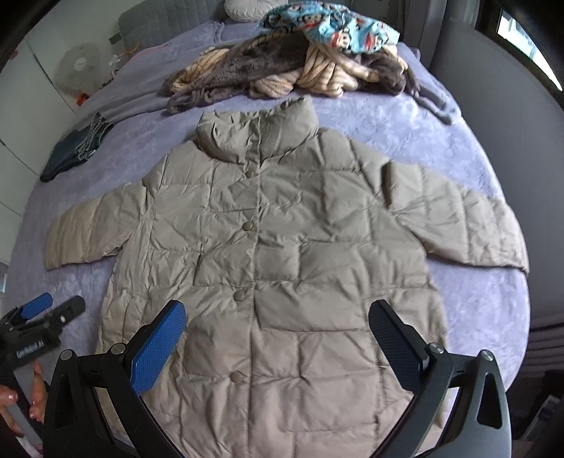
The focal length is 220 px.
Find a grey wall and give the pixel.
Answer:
(510,105)

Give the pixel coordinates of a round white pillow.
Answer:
(243, 7)

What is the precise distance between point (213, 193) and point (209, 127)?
5.15 inches

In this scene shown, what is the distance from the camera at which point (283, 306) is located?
9.77 inches

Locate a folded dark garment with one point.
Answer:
[73,148]

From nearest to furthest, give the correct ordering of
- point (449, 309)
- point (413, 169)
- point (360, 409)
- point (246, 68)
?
point (360, 409) < point (449, 309) < point (413, 169) < point (246, 68)

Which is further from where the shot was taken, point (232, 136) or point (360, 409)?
point (232, 136)

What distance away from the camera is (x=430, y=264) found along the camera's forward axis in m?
0.273

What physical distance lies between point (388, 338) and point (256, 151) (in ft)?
1.121

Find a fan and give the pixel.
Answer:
(77, 67)

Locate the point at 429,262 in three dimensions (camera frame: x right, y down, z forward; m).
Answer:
(0.236, 0.036, 0.273)

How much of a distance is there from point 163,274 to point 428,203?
430 millimetres

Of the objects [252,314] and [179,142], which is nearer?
[252,314]

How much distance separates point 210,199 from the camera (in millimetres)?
342

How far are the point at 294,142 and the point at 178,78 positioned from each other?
513 millimetres

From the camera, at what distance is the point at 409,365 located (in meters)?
0.060

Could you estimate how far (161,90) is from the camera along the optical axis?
21.15 inches

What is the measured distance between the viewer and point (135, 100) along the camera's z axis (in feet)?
1.760

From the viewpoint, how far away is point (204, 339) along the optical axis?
230 mm

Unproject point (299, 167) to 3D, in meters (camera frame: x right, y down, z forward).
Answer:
(0.038, -0.119, 0.341)

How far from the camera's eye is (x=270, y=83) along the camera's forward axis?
0.437 m

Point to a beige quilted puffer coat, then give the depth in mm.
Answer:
[275,254], 282 mm
